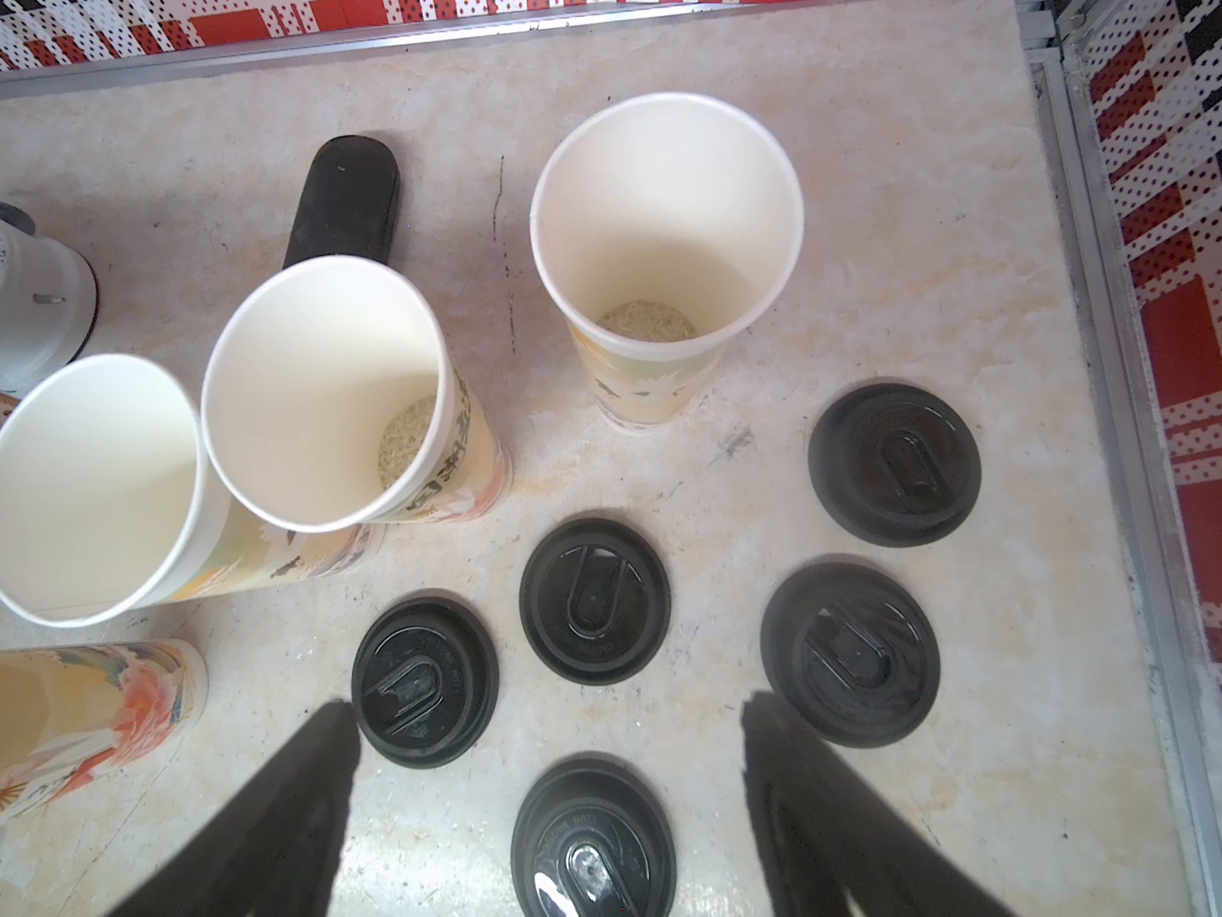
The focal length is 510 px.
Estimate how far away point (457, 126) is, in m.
0.397
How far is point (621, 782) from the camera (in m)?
0.283
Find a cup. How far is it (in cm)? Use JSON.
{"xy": [648, 157], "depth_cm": 19.3}
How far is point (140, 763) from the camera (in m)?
0.329
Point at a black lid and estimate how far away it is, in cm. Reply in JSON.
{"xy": [592, 594], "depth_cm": 30.0}
